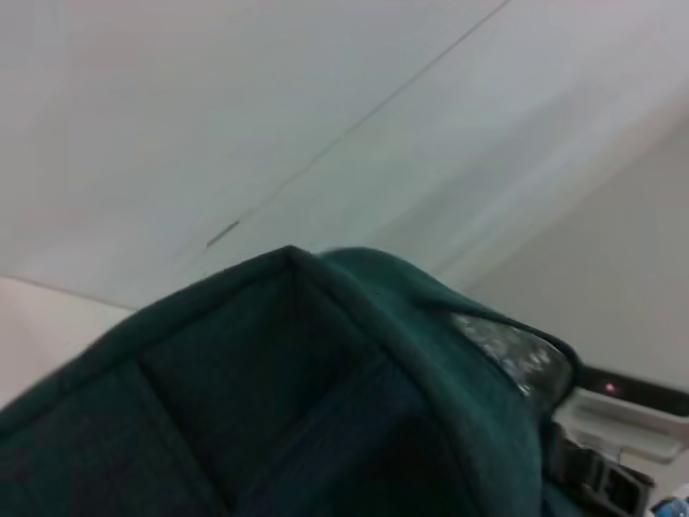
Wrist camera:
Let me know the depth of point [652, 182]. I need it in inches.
Roughly 64.8 in.
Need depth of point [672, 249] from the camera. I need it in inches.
That's 63.0 in.
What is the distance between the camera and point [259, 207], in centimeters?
66.8 cm.
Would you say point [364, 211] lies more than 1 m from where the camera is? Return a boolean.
false
